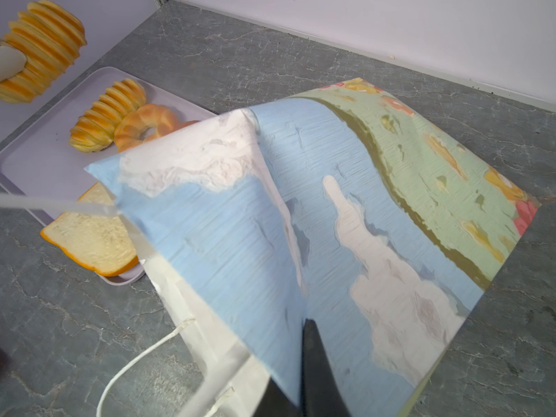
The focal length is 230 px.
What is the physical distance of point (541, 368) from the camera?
215mm

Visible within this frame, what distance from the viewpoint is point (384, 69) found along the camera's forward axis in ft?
1.29

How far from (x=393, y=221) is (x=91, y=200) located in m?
0.41

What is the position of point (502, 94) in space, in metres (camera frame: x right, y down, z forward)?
(0.357, -0.169, 0.333)

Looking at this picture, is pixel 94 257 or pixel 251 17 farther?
pixel 251 17

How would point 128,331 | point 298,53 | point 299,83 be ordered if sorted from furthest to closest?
point 298,53
point 299,83
point 128,331

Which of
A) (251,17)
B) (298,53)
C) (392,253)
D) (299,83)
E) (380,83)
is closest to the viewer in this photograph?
(392,253)

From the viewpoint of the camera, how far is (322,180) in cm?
14.4

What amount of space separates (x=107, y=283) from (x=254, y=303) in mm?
341

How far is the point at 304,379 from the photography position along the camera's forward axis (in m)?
0.06

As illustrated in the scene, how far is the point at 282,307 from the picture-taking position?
3.20 inches

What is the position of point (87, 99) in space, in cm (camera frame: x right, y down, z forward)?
(-37.1, -20.1, 49.1)

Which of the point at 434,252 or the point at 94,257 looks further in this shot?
the point at 94,257

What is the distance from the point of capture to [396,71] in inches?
15.24

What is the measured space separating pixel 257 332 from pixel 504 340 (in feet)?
0.99

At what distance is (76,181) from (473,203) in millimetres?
534

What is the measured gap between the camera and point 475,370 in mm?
225

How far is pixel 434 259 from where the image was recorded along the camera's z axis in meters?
0.14

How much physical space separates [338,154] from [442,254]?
0.09 meters

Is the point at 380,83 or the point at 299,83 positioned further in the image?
the point at 299,83

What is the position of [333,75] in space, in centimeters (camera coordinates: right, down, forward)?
(10.1, -22.6, 40.9)

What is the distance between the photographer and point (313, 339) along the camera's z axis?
0.07 meters

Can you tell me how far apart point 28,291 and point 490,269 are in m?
0.52
